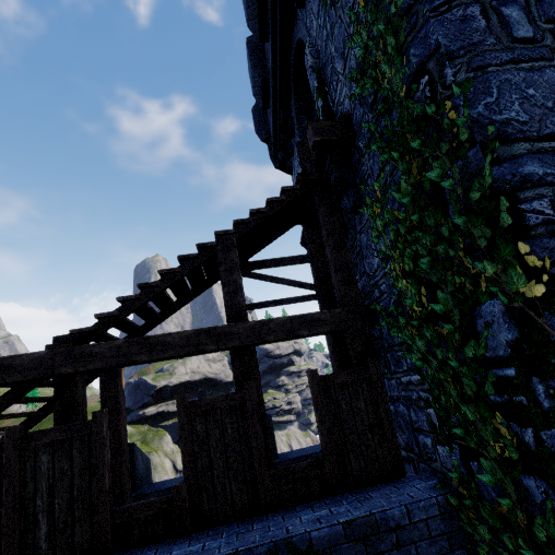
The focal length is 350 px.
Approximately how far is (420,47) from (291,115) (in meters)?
8.39

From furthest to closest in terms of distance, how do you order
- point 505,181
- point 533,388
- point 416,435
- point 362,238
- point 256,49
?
point 256,49
point 362,238
point 416,435
point 505,181
point 533,388

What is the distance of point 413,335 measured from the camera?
4319 mm

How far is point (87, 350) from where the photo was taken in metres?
5.14

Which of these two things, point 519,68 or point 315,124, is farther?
point 315,124

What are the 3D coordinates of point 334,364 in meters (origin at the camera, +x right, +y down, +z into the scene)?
(1.21, 1.83, 7.20)

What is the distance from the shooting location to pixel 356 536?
3.66m

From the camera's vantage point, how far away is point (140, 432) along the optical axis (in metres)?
66.2

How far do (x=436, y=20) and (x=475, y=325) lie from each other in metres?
2.92

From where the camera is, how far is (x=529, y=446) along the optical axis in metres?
2.66

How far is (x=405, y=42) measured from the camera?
12.1ft

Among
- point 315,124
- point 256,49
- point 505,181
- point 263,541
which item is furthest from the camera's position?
point 256,49

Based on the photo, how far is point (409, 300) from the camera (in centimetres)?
403

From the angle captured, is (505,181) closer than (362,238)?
Yes

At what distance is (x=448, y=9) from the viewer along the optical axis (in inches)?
131

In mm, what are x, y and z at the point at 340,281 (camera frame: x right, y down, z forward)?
(1139, 82, 6216)

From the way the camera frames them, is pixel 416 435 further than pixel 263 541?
Yes

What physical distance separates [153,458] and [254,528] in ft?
211

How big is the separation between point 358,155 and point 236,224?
94.3 inches

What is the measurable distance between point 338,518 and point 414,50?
16.7ft

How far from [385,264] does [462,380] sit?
5.92ft

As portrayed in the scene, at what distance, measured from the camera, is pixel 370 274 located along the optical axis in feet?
19.6

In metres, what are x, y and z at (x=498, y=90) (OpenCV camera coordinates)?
(1.92, -1.61, 2.98)
